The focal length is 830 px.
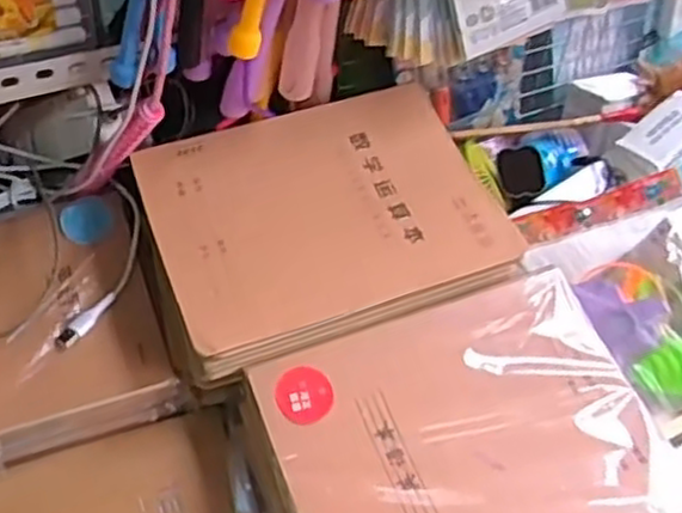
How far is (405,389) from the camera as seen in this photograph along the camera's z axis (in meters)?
0.61

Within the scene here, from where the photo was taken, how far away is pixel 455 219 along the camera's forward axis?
663 mm

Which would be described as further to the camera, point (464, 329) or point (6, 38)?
point (464, 329)

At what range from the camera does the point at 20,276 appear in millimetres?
651

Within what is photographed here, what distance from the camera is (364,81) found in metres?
0.75

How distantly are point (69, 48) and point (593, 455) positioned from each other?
0.47 meters

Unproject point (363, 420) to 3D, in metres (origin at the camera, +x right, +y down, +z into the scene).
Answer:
(0.013, 0.110, 0.600)

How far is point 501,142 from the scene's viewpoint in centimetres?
91.9

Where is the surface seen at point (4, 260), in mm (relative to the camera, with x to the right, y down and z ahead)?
(-274, 4, 657)

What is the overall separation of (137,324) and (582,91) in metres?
0.51

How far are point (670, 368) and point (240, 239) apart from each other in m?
0.35

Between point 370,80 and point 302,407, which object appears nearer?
point 302,407

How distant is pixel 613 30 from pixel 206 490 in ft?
2.00

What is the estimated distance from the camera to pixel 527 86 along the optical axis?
89.3cm

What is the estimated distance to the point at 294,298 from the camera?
2.013ft

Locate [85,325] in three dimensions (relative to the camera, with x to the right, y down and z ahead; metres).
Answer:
(-0.196, 0.053, 0.631)

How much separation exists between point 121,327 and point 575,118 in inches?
18.92

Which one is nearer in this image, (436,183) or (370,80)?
(436,183)

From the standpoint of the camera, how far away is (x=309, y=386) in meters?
0.60

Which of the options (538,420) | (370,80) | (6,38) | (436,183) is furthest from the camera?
(370,80)

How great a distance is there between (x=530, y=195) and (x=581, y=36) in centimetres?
18.8

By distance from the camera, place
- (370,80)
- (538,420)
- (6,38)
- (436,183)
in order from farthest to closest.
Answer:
(370,80) → (436,183) → (538,420) → (6,38)

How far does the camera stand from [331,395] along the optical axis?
603 mm
